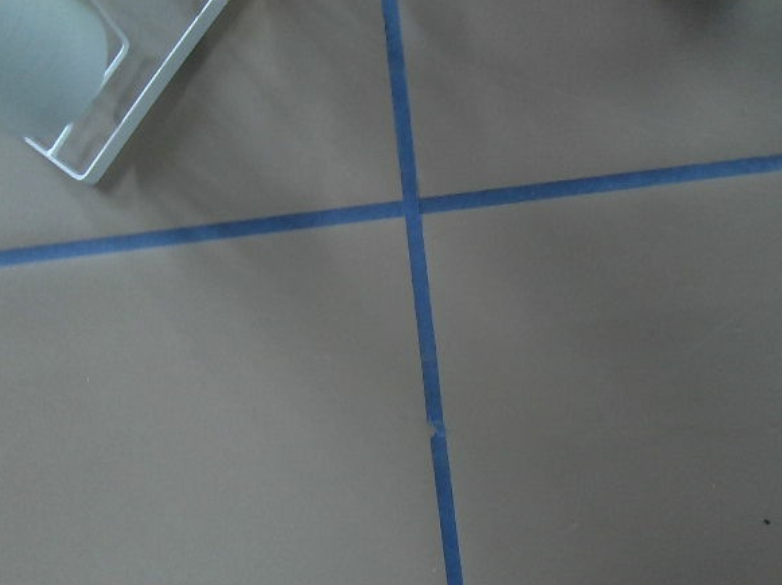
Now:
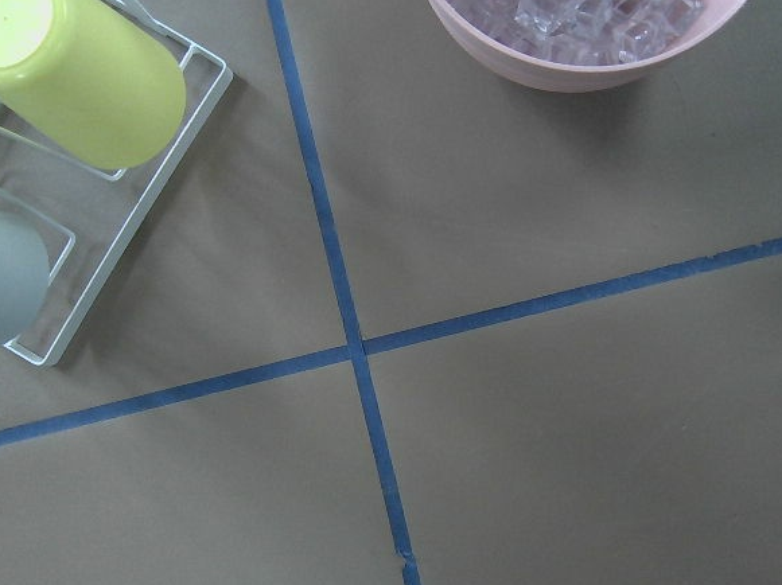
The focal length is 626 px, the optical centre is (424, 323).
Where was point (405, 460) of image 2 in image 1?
[448, 327]
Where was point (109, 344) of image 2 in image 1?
[153, 169]
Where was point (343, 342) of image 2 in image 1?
[399, 197]
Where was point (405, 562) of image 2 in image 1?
[435, 431]
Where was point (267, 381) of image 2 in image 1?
[314, 228]
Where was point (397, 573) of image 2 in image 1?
[426, 441]
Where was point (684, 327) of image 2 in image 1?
[757, 225]
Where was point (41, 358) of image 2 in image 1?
[80, 174]
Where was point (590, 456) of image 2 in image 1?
[638, 346]
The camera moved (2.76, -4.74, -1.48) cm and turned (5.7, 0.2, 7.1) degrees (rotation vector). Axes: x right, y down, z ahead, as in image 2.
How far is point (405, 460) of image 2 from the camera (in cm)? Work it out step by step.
Same point in image 1: (448, 327)
Lens distortion: small
With the camera's turn undone = (448, 327) rotated by (-5.7, -0.2, -7.1) degrees = (450, 386)
Disparity in y = 386 - 460 = -74 px
Pixels from centre = 386 - 323 = 63 px
Depth = (focal length * move down - pixels from centre * move ahead) / disparity = (626 * (-4.74) - 63 * (-1.48)) / (-74) = (-2967.24 - (-93.24)) / (-74) = -2874 / (-74) = 38.8 cm
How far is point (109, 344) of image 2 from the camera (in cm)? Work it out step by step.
Same point in image 1: (153, 169)
Lens distortion: small
With the camera's turn undone = (153, 169) rotated by (-5.7, -0.2, -7.1) degrees = (142, 267)
Disparity in y = 267 - 344 = -77 px
Pixels from centre = 267 - 323 = -56 px
Depth = (focal length * move down - pixels from centre * move ahead) / disparity = (626 * (-4.74) - (-56) * (-1.48)) / (-77) = (-2967.24 - 82.88) / (-77) = -3050.12 / (-77) = 39.6 cm
